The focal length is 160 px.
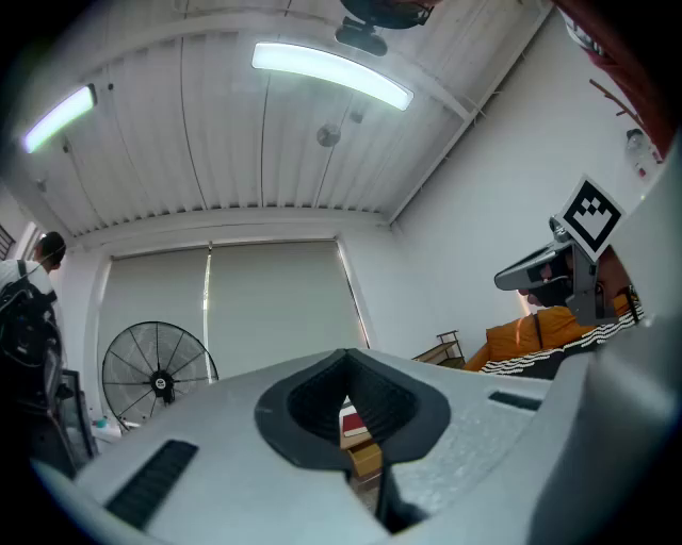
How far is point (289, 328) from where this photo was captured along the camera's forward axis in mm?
1638

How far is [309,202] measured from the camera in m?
2.147

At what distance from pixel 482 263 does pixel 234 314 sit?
281.4cm

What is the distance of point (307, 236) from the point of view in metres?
2.255

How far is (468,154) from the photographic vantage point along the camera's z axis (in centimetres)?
139.8

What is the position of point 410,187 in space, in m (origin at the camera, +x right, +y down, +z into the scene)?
(1.063, -1.234, 2.144)

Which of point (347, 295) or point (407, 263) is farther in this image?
point (407, 263)

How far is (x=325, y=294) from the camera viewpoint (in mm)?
1987

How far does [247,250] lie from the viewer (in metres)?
1.899

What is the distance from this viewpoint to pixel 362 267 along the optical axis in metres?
2.116

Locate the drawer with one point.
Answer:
(367,460)

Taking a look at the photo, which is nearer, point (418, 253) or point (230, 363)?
point (230, 363)

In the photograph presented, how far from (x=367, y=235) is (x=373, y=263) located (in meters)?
0.511

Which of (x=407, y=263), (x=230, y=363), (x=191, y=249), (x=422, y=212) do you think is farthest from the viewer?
(x=407, y=263)

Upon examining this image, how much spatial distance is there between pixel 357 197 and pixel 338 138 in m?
1.226

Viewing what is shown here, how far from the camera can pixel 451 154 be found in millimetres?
1603

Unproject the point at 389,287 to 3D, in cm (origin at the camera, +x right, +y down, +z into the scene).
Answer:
(66.8, 24.9, 210.7)

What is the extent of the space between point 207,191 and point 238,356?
1.863m
